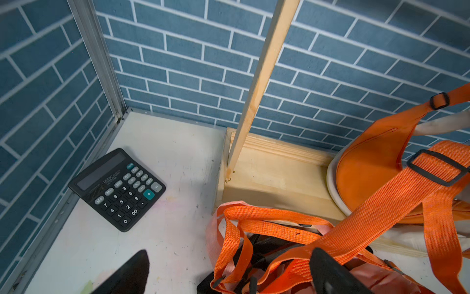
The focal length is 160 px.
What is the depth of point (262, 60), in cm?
22.2
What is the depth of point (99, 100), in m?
0.449
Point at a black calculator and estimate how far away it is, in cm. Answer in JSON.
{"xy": [115, 185], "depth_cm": 34.5}
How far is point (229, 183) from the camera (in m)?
0.424
